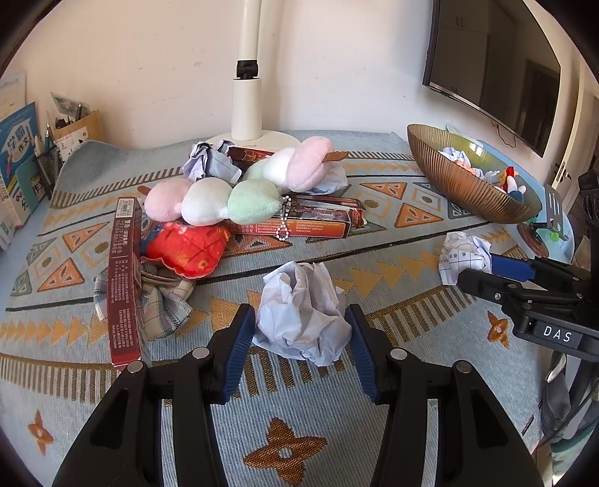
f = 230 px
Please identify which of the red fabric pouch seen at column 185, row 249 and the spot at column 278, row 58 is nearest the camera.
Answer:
The red fabric pouch seen at column 185, row 249.
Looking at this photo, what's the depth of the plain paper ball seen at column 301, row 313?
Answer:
Around 9.7 centimetres.
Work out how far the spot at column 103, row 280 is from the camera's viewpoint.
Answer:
Around 12.4 centimetres.
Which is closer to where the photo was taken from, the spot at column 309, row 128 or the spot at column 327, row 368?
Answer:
The spot at column 327, row 368.
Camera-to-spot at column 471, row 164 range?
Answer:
Around 34.3 centimetres.
